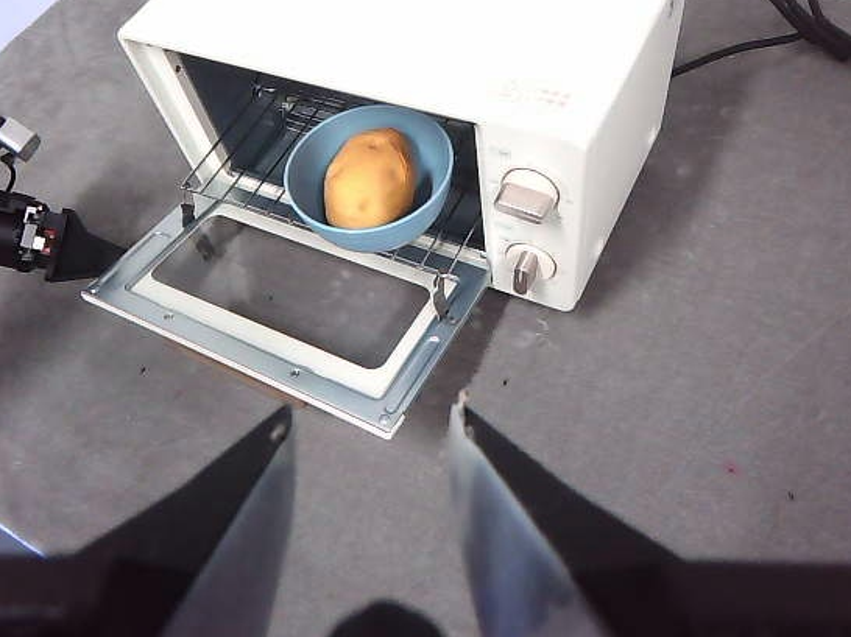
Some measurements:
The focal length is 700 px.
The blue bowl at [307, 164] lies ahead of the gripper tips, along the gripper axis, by sixteen inches.
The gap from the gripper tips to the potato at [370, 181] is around fourteen inches.
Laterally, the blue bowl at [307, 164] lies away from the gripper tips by two inches to the left.
